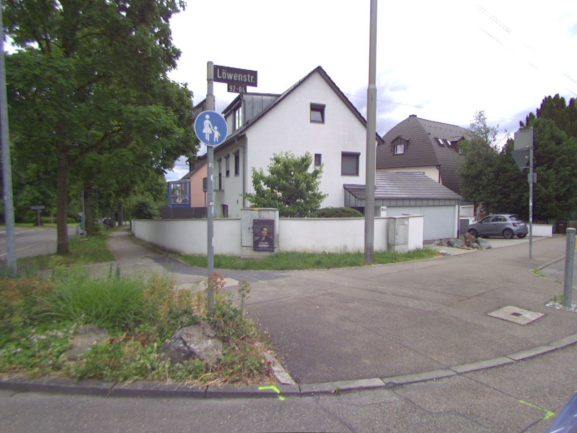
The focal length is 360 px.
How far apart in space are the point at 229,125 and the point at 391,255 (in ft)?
22.9

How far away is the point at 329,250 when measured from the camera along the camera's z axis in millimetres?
10900

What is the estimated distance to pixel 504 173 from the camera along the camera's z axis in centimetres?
2685

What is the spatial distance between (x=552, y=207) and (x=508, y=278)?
2271 centimetres

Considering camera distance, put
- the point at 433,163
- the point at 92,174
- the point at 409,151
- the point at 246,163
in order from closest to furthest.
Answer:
the point at 92,174
the point at 246,163
the point at 433,163
the point at 409,151

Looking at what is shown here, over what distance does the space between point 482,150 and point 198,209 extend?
87.7 ft

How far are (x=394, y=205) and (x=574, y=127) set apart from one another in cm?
2296

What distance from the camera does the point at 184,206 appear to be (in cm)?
3626

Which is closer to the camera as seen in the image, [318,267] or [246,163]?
[318,267]

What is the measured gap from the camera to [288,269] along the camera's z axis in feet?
28.3

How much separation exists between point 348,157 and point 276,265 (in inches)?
500

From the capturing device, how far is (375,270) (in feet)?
27.1

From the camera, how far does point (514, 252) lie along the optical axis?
12272 millimetres

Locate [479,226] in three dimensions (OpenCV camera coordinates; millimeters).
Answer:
(12509, 627, 22988)

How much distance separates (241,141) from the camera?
1918cm

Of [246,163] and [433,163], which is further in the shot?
[433,163]

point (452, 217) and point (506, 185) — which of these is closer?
point (452, 217)

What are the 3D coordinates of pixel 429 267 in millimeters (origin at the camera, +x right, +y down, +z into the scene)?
(3486, 1213, 8735)

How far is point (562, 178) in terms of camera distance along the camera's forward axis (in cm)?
2429

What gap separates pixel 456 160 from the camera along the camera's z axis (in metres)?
29.5

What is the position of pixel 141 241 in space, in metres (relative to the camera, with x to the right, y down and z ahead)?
(-7.60, 1.25, 18.83)

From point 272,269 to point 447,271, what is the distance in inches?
161

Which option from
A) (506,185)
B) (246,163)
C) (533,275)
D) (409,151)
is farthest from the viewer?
(409,151)
